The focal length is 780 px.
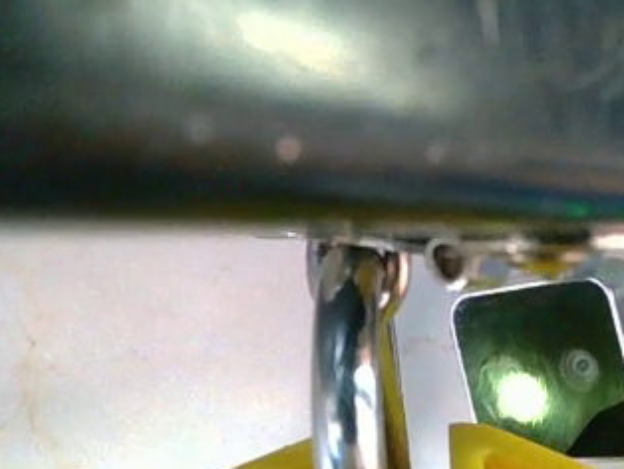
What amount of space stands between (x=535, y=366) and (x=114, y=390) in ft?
0.307

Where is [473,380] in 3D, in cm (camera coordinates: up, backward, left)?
(-3.5, -19.0, -4.0)

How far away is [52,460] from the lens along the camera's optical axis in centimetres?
14.0

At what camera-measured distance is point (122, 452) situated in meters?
0.150

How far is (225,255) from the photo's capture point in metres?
0.163

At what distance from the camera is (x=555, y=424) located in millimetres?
179

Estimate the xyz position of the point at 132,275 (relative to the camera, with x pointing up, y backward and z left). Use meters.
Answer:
(-0.007, -0.146, 0.032)

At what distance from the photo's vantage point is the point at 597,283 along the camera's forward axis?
6.67 inches

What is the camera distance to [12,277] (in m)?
0.130

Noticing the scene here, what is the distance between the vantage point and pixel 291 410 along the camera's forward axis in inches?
7.22

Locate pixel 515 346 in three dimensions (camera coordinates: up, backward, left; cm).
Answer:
(-2.6, -18.3, -4.8)

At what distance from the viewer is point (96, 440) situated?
0.146 metres

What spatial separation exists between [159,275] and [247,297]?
2.4 cm

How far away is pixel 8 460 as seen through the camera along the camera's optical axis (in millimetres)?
134
